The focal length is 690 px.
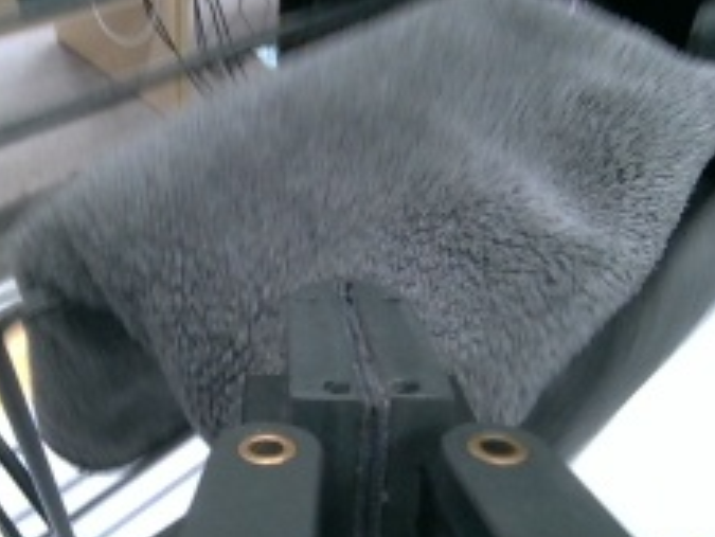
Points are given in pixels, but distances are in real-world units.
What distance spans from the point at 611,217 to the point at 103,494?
0.299 m

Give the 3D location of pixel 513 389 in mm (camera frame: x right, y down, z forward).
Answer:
(27, 22, 126)

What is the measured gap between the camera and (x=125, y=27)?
5.176 ft

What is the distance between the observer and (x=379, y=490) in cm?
8.3

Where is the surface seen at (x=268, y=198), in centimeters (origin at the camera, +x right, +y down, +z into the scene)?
(-1.8, -1.4, 13.9)

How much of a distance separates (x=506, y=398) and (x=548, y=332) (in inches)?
0.55

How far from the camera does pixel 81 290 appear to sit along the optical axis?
12.1cm

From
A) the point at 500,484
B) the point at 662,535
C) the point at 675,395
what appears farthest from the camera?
the point at 675,395

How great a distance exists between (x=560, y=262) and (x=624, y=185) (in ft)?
0.081

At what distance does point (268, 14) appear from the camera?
1.869 meters

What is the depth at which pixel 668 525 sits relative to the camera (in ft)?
1.352

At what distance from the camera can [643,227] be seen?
15.3cm

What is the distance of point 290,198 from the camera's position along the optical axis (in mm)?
141

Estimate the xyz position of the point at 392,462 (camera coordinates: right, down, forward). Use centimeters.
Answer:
(0.4, 2.3, 8.2)

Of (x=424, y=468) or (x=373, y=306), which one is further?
(x=373, y=306)

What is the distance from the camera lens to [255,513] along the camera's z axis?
6.1cm

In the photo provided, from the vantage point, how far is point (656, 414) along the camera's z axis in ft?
1.554

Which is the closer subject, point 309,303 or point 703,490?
point 309,303

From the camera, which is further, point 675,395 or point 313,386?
point 675,395

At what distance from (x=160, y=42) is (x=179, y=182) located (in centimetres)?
167.8

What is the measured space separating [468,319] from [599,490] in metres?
0.345

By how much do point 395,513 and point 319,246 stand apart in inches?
2.50

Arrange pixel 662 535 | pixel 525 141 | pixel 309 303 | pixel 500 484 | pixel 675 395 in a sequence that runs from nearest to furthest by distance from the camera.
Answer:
pixel 500 484, pixel 309 303, pixel 525 141, pixel 662 535, pixel 675 395
